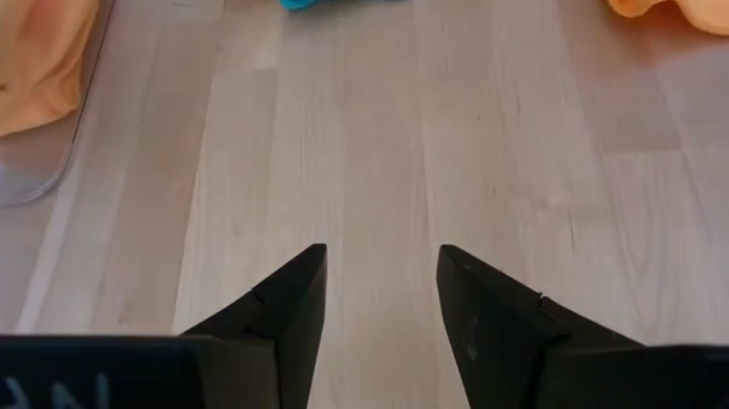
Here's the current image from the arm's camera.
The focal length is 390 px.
1. As viewed from the wrist camera, by how much is the orange towel near (x=36, y=10) above or below the gripper's line? Report lengths in cm.
up 9
2. As viewed from the wrist camera, by how much is the cloth near (x=626, y=1) above or below the gripper's line? Report lengths in cm.
up 9
3. After going 30 centimetres forward, am I still short of the cloth near (x=626, y=1)?
No
4. Does reaching the orange towel near (x=36, y=10) mean moving the hand left or right?
left
5. how far sideways is the cloth near (x=626, y=1) from the tool tip
Report lengths in cm.
right 16
6. Determine the axial distance between the fingertips and the orange towel near (x=36, y=10). Report lengths in cm. Digits only.
18
